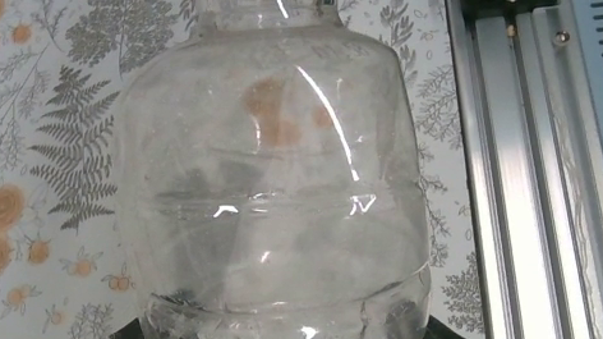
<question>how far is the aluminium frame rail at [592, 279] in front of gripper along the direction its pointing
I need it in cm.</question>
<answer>About 10.9cm along the axis.</answer>
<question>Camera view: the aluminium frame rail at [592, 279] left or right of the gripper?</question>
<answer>right</answer>
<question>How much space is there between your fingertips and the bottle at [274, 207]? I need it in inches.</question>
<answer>Around 3.1in to the bottle at [274, 207].</answer>
